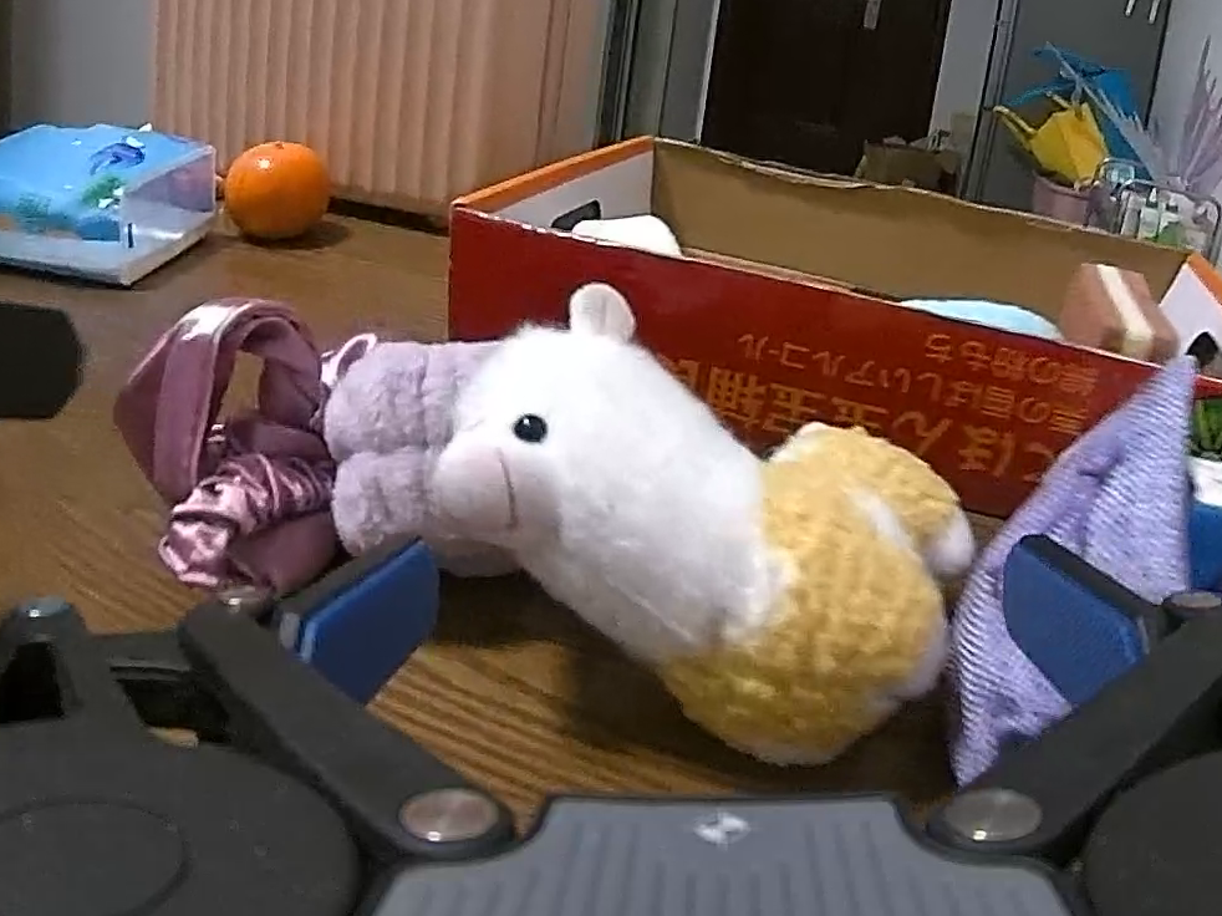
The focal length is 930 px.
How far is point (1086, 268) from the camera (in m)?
0.395
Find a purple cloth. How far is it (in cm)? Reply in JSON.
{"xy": [1121, 486], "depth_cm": 19.0}
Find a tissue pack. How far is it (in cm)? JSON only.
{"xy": [75, 198], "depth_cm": 37.1}
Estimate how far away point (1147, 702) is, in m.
0.070
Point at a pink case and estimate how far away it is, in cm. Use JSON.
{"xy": [375, 24], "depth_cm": 50.5}
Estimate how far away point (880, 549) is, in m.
0.189
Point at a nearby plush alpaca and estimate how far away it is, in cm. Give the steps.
Position in the image: (672, 523)
Edge pixels: (459, 399), (941, 666)
Apparent span = √((941 - 459)² + (666 - 399)²) = 551 px
Physical span ≈ 11.7 cm
Depth = focal length · physical span / apparent span = 930 · 11.7 / 551 = 19.7 cm
